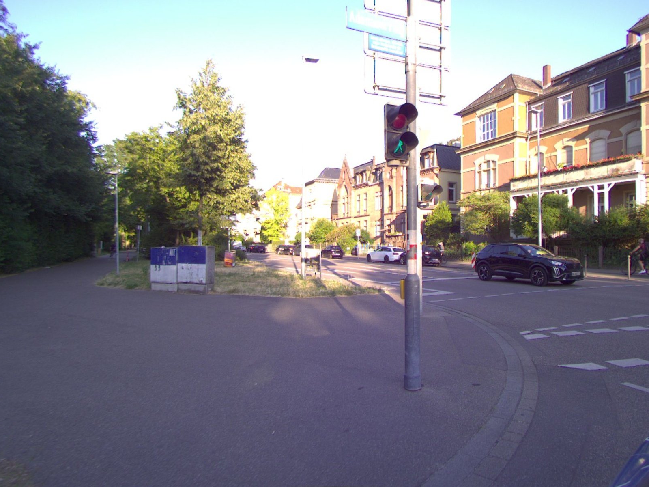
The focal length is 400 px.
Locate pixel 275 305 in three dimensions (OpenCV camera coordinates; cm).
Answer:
(-114, 138, 939)

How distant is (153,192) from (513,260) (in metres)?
31.7

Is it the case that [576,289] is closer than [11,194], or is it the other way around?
[576,289]

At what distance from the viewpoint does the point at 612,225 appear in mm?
23497

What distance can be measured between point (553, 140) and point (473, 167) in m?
7.35

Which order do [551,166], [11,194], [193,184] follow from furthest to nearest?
[551,166] → [193,184] → [11,194]

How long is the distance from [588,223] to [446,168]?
23427mm

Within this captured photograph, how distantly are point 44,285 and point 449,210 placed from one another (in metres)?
37.5

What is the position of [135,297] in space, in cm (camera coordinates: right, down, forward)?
(-502, 139, 1089)

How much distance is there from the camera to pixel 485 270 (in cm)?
1692

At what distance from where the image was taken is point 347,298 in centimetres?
1050

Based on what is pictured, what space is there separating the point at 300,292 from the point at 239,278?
467 centimetres

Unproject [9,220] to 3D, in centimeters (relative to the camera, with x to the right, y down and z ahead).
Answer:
(-1460, -105, 1910)

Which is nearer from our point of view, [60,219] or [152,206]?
[60,219]

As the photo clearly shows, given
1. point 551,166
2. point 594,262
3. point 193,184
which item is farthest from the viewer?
point 551,166

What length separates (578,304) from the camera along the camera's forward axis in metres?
9.61

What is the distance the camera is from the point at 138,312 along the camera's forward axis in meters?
8.48

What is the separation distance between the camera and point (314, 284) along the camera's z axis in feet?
44.9

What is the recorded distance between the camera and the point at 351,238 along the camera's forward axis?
5743 cm

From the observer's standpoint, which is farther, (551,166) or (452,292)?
(551,166)

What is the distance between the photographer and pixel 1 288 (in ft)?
42.4

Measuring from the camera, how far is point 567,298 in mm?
10529

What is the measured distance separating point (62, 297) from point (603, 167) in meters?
31.3
